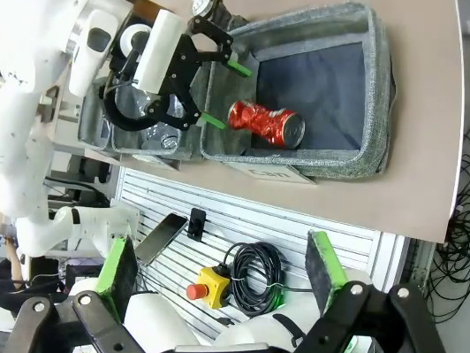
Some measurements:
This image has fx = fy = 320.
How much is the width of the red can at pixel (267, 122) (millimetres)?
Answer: 46 mm.
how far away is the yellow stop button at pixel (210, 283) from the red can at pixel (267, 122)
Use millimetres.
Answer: 423 mm.
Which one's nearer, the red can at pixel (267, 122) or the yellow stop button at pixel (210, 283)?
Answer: The red can.
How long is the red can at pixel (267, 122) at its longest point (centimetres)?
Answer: 12.1 cm.
